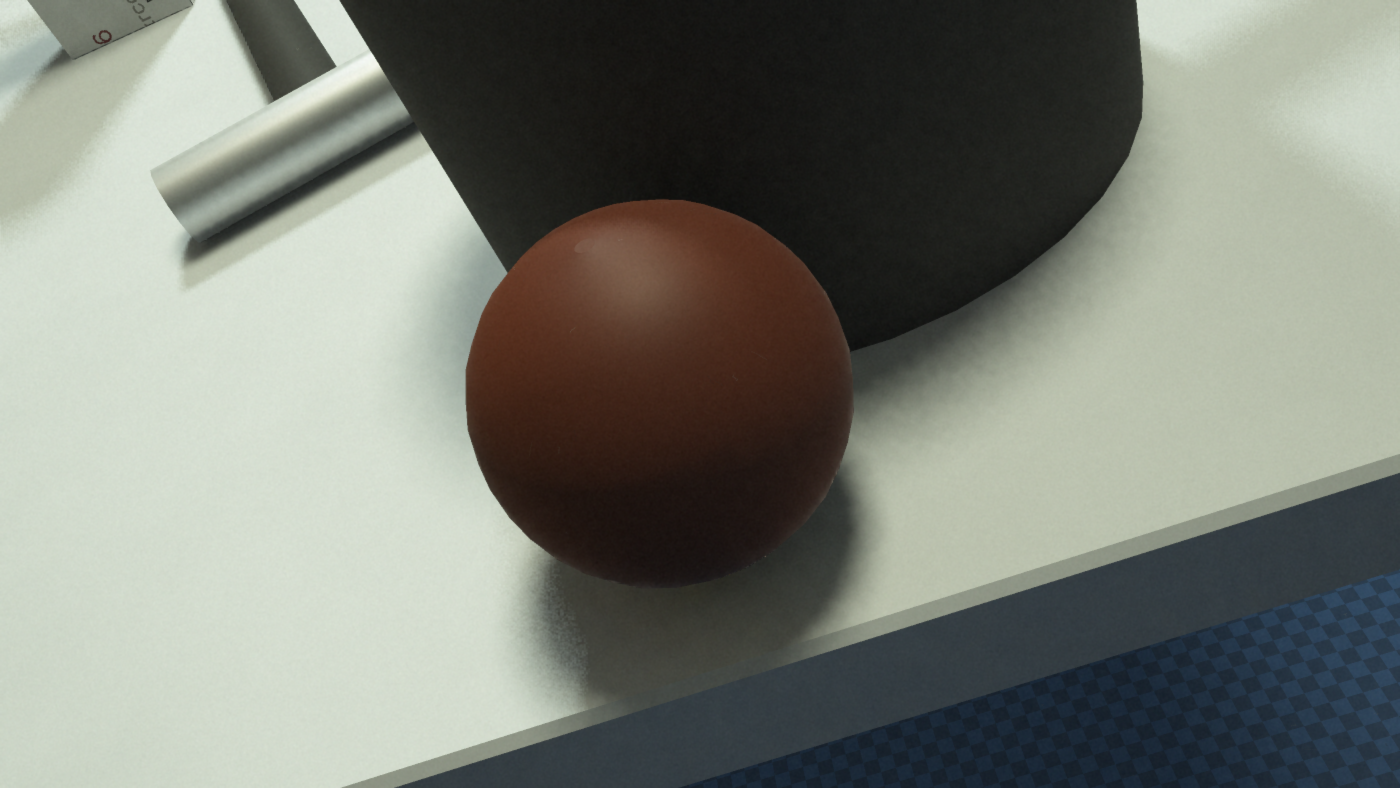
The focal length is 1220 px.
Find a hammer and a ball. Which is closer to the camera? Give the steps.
Hammer: pixel (284, 130), depth ~ 38.4 cm
Ball: pixel (659, 393), depth ~ 17.8 cm
Compare the depths: 17.8 < 38.4
Closer: ball
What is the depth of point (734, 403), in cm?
18.1
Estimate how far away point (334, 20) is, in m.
0.51
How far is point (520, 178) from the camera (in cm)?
24.0
